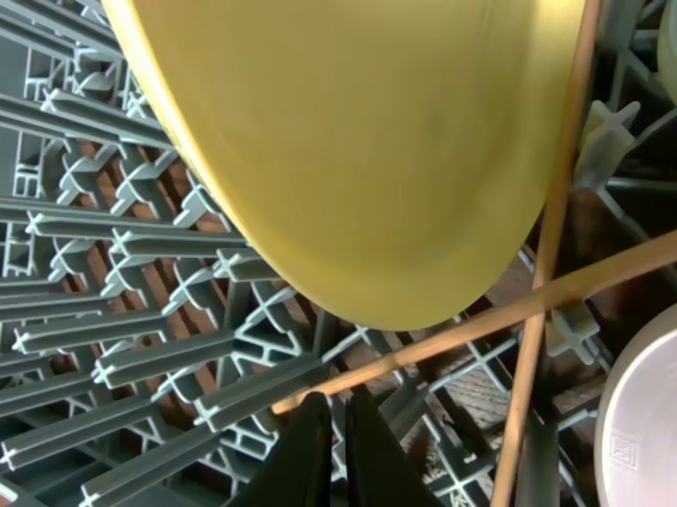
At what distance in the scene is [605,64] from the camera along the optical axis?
0.17 m

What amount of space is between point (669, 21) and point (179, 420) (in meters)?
0.29

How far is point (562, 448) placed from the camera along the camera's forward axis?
186 mm

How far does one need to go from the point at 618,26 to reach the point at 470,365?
141mm

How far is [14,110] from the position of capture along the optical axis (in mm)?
224

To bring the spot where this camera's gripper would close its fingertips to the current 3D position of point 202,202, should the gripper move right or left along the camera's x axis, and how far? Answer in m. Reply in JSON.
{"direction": "left", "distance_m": 0.072}

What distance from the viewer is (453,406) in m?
0.20

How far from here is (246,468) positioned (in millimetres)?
242

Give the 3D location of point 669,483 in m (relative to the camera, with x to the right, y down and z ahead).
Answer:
(0.083, 0.058, 0.114)

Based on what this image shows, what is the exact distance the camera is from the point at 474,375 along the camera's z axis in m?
0.19

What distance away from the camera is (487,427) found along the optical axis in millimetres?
197

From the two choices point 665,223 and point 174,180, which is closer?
point 665,223

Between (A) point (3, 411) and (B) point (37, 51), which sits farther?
(B) point (37, 51)

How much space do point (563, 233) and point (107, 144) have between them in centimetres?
25.8

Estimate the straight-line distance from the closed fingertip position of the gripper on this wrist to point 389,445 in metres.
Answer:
0.03

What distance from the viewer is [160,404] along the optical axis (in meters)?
0.27

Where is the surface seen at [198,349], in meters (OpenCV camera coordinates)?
(-0.068, 0.047, 0.222)

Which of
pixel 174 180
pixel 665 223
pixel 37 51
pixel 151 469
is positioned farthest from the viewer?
pixel 37 51

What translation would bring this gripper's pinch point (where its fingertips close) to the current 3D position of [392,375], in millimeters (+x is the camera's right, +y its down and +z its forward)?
(26, 23, 117)

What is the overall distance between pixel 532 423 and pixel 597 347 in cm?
4.0

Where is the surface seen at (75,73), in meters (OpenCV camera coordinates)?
(-0.170, -0.116, 0.293)

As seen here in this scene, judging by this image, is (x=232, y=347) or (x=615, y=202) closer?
(x=615, y=202)

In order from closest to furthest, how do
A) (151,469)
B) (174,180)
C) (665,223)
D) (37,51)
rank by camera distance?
(665,223), (151,469), (174,180), (37,51)

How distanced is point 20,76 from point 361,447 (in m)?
0.37

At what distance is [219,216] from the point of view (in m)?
0.25

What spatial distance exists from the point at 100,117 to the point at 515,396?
21.8 centimetres

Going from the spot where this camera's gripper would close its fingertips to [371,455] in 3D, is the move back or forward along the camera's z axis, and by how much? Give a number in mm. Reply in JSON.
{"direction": "back", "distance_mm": 29}
